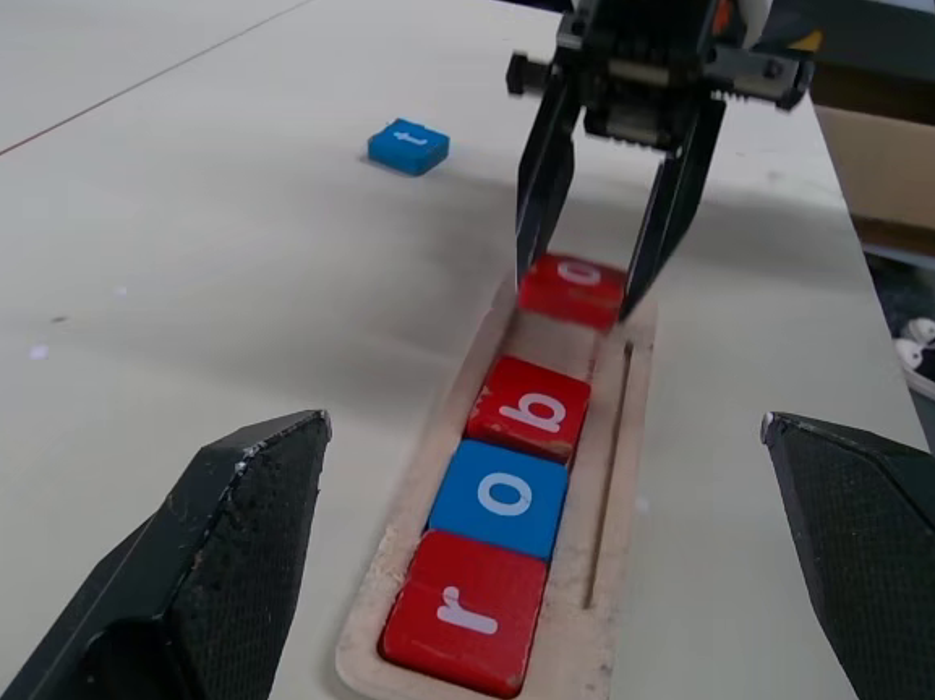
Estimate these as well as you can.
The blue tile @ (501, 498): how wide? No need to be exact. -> Around 3 cm across.
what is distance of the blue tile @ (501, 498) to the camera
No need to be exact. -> Maybe 17 cm.
